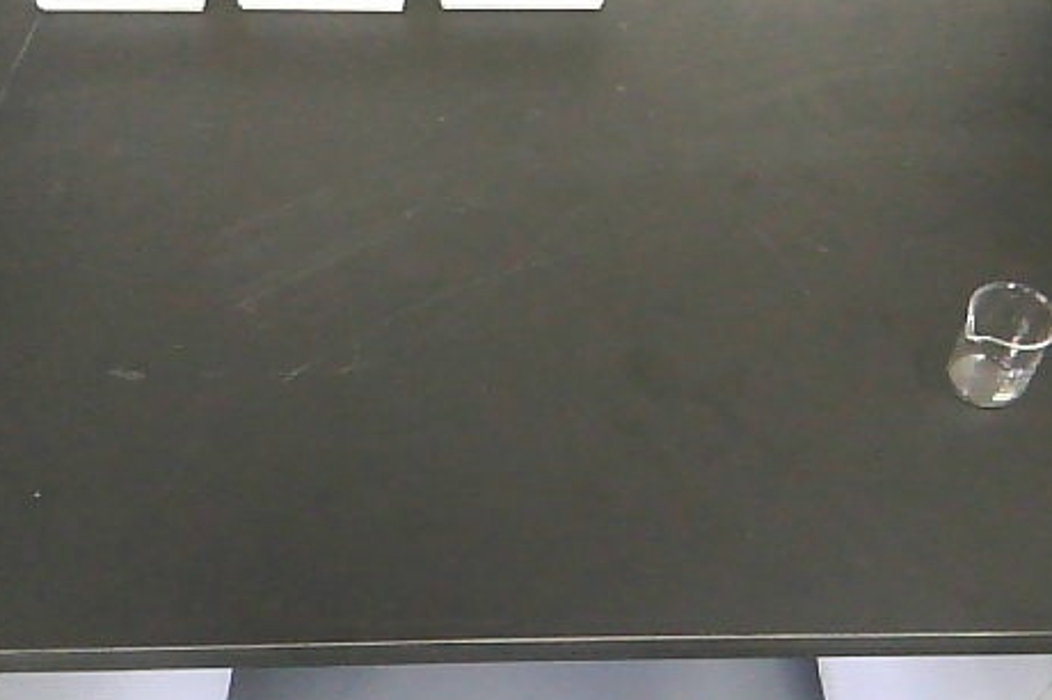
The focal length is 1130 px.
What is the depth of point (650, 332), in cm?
68.8
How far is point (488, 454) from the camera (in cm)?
62.9
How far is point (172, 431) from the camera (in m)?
0.642
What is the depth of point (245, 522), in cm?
60.3
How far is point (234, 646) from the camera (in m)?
0.559
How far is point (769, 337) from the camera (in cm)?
68.3
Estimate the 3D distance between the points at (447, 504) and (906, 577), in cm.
24.3
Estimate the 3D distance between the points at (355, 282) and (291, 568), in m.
0.208
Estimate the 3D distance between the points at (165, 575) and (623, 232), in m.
0.351
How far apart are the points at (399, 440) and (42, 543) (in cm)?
19.4
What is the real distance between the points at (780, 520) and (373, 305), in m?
0.282
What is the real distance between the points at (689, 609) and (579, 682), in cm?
82.3
